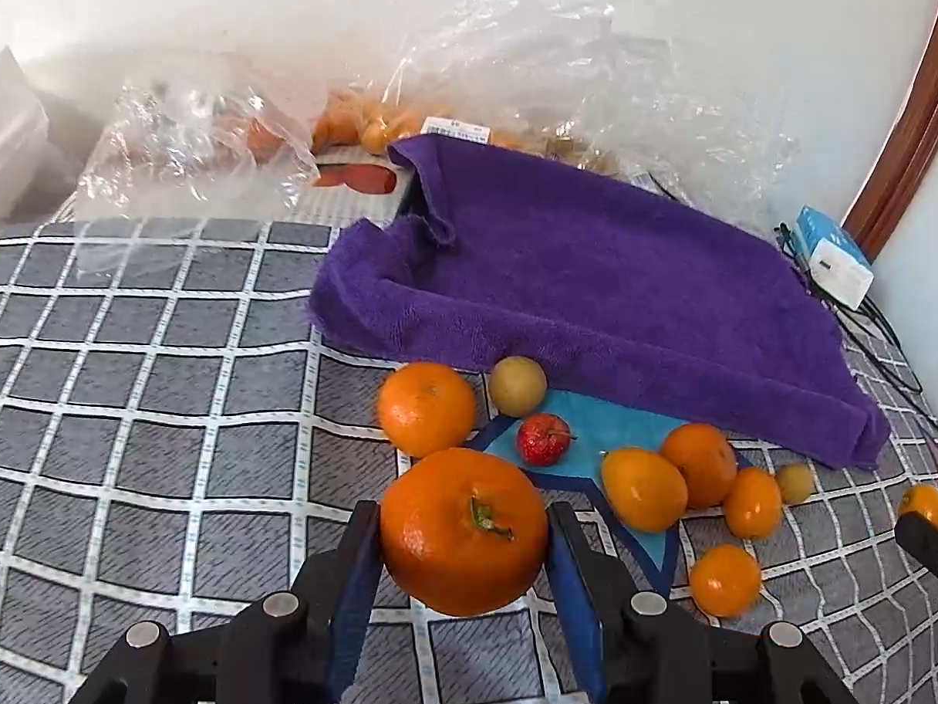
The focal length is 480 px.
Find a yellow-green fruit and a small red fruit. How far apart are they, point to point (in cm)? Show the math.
Yellow-green fruit: pixel (516, 384), depth: about 20.5 cm
Small red fruit: pixel (543, 439), depth: about 19.5 cm
Difference across the image: about 2.5 cm
Depth difference = 20.5 - 19.5 = 1.0 cm
Total distance = sqrt(difference across the image^2 + depth difference^2) = sqrt(2.5^2 + 1.0^2) = 2.7 cm
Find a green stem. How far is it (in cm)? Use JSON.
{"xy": [485, 520], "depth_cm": 10.1}
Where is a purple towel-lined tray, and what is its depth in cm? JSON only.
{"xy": [578, 274], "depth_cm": 29.7}
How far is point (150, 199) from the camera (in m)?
0.238
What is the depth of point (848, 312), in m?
0.421
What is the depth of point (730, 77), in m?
0.386
